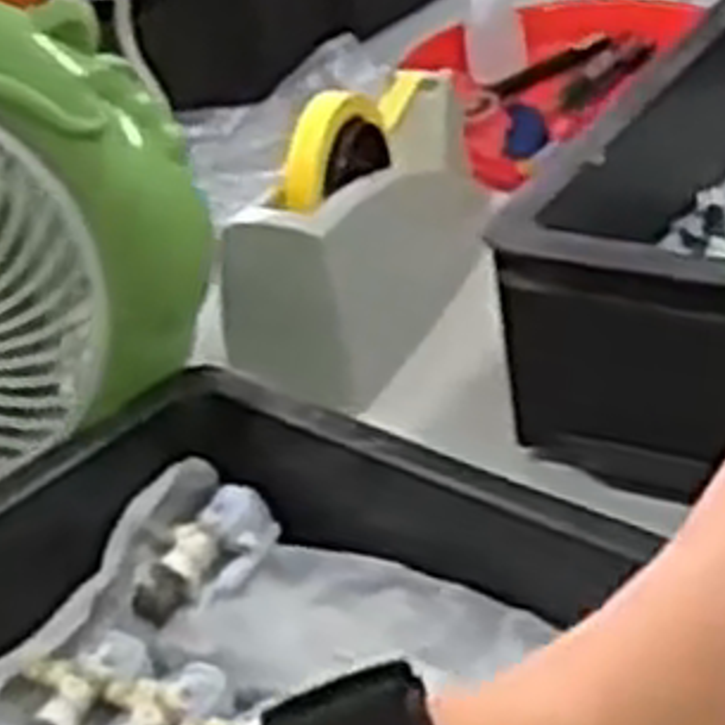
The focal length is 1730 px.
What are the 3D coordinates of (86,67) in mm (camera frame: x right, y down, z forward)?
(-109, -117, 689)

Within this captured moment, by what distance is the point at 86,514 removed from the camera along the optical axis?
70.9 centimetres

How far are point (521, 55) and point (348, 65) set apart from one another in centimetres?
13.5

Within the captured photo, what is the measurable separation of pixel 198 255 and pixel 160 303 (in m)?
0.025

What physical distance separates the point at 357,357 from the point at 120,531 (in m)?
0.175

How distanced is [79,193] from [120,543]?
0.460ft

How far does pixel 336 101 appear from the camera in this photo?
2.867 ft

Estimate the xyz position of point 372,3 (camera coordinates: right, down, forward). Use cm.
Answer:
(0.6, -26.9, 128.5)

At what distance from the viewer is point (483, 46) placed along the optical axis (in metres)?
1.178

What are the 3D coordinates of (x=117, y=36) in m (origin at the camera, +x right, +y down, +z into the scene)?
(-0.096, -0.127, 0.680)

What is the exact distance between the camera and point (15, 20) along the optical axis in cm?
68.6

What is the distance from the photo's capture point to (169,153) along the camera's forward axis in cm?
70.4

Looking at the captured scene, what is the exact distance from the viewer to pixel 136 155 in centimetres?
69.4

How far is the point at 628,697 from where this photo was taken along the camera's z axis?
19.3cm

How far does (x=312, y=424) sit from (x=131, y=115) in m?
0.141

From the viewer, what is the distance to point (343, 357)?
2.763ft

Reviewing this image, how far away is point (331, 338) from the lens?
0.834m

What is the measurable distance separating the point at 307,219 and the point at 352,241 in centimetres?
2.5
